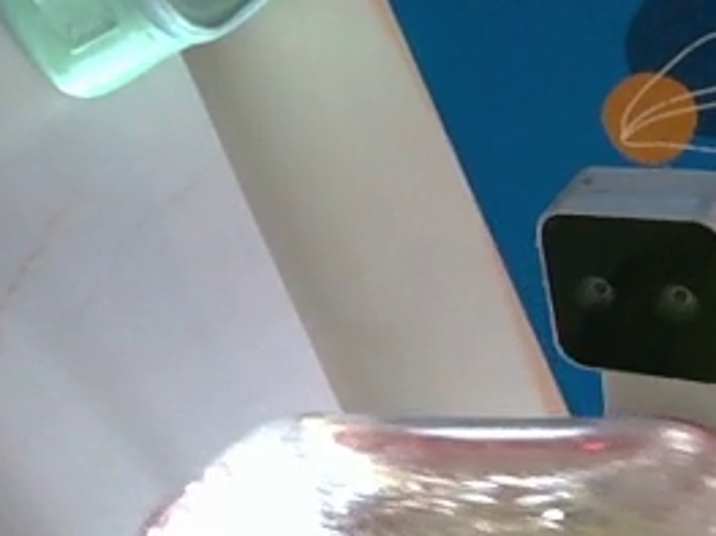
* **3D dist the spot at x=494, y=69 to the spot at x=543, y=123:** 5.1 cm.
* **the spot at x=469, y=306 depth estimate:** 77.3 cm.
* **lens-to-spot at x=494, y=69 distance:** 73.8 cm.
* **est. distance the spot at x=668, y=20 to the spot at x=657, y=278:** 51.7 cm.
